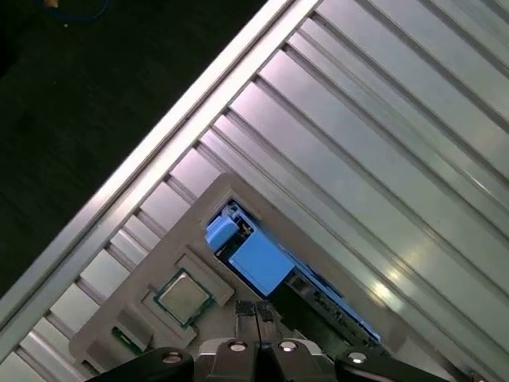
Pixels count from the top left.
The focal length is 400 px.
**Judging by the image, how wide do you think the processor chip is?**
about 0.035m

